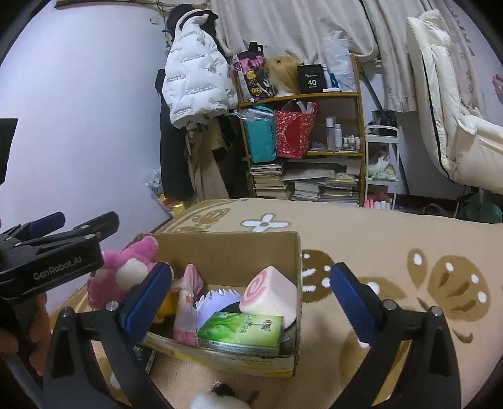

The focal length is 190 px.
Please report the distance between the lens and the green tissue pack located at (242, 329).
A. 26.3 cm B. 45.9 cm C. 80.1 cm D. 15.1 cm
D. 15.1 cm

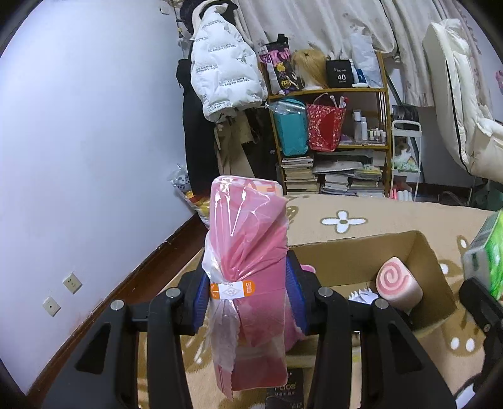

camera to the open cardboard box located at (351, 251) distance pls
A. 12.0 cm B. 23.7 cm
B. 23.7 cm

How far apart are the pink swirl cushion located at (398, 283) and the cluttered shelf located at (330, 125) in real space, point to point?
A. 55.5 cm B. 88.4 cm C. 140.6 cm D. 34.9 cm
B. 88.4 cm

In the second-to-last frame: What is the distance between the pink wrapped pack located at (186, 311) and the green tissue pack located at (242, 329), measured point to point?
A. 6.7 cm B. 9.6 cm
B. 9.6 cm

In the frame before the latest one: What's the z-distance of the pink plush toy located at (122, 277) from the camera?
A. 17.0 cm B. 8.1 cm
A. 17.0 cm

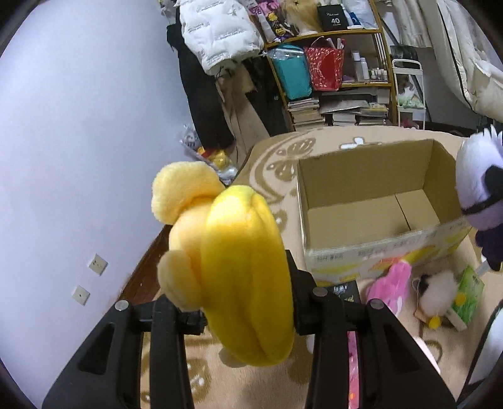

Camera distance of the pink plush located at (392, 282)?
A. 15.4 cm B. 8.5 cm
A. 15.4 cm

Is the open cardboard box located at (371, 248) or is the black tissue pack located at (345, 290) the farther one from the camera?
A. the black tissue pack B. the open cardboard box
A. the black tissue pack

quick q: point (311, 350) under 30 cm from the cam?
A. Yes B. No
A. Yes

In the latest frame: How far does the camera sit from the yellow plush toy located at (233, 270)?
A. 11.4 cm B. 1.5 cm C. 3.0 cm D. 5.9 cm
D. 5.9 cm

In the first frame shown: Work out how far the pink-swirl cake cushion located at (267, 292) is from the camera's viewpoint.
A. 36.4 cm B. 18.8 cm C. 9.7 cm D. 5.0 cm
B. 18.8 cm

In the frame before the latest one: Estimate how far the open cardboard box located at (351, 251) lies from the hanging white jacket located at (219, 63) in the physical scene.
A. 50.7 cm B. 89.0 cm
B. 89.0 cm

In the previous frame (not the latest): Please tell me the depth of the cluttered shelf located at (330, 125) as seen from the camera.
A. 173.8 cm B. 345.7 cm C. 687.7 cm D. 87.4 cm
D. 87.4 cm

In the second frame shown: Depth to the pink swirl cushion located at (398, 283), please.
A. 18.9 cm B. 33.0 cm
A. 18.9 cm

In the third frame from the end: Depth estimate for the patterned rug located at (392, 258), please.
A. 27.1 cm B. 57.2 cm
A. 27.1 cm

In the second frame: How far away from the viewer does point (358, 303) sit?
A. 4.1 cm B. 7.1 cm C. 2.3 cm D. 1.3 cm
B. 7.1 cm

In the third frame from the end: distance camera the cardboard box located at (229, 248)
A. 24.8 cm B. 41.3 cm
A. 24.8 cm

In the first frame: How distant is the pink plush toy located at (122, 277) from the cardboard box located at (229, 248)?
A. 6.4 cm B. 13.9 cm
B. 13.9 cm

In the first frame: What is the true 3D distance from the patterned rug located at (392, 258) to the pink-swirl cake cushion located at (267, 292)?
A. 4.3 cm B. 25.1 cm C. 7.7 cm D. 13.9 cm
B. 25.1 cm

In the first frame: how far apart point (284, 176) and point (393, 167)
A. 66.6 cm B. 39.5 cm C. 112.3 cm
A. 66.6 cm

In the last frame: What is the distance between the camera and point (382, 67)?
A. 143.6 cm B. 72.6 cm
B. 72.6 cm

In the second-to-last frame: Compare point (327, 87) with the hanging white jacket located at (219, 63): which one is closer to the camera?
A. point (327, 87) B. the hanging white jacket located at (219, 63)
B. the hanging white jacket located at (219, 63)

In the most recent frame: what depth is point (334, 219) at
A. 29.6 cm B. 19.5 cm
A. 29.6 cm

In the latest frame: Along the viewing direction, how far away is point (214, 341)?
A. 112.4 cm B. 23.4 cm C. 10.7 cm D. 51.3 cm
B. 23.4 cm

